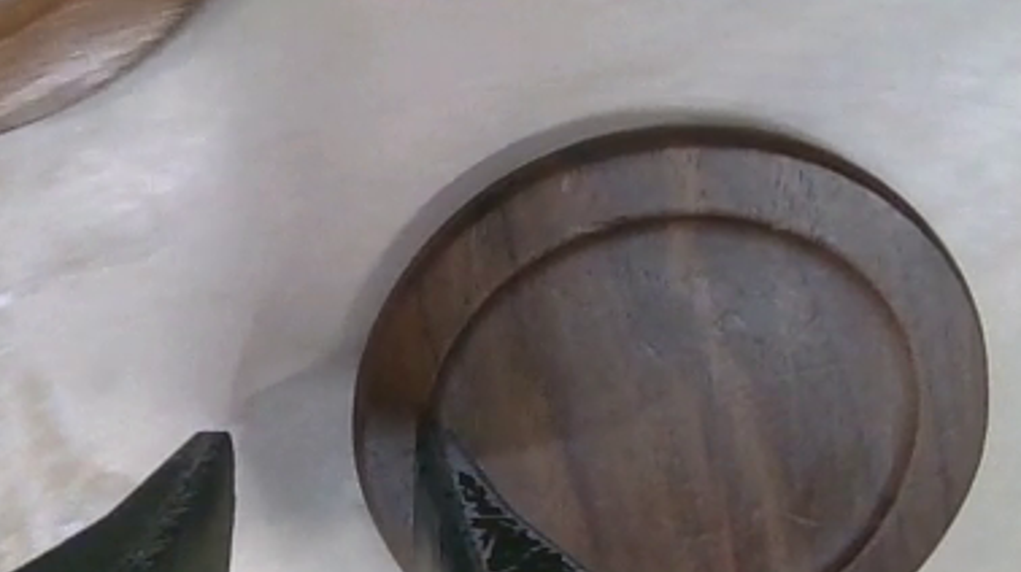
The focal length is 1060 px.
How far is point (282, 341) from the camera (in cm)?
15.3
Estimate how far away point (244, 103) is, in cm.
14.0
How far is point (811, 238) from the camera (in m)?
0.141
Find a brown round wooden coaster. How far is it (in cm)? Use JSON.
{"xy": [700, 346], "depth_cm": 14.6}
